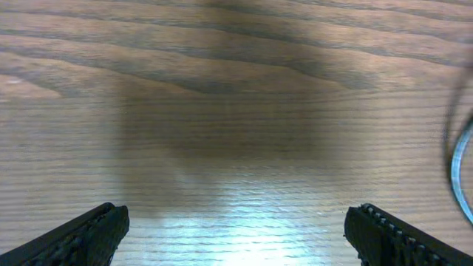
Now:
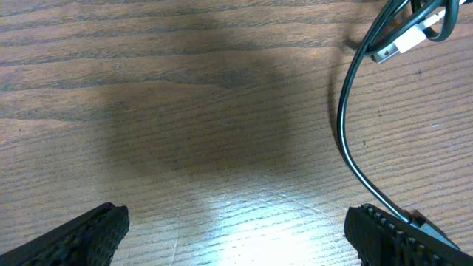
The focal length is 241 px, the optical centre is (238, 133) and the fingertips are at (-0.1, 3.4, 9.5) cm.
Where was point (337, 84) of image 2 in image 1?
[459, 106]
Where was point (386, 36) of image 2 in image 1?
out of view
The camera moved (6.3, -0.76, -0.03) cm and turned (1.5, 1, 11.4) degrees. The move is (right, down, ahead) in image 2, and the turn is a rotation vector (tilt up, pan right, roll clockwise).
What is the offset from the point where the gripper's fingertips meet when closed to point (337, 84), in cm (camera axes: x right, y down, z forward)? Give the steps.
Same point in image 1: (459, 106)
Lens distortion: small
With the camera's turn undone = (459, 106) rotated by (-1.5, -1, -11.4) degrees = (442, 71)
Disparity in x = 442 - 337 = 105 px
Pixels from centre = 442 - 238 = 204 px
Depth = (focal length * move right - pixels from centre * move ahead) / disparity = (241 * 6.3 - 204 * (-0.03)) / 105 = (1518.3 - (-6.12)) / 105 = 1524.42 / 105 = 14.5 cm
Right of the camera = (x - centre x) * depth / focal length = (337 - 238) * 14.5 / 241 = 6.0 cm
Down from the camera = (y - centre y) * depth / focal length = (84 - 133) * 14.5 / 241 = -2.9 cm
From the fingertips = (right, down, depth) - fingertips = (6.0, -2.9, 14.5) - (-0.1, 3.4, 9.5) = (6.1, -6.3, 5.0) cm
Would closing now pinch that exact spot? no
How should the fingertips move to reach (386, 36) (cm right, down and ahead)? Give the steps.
Same point in image 1: out of view, so can't triangulate
Estimated depth ≈ 13.4 cm
Right of the camera ≈ 8.4 cm
Down from the camera ≈ -5.4 cm
From the fingertips = (right, down, depth) - fingertips = (8.4, -5.4, 13.4) - (-0.1, 3.4, 9.5) = (8.5, -8.8, 3.9) cm
Would closing now pinch that exact spot? no
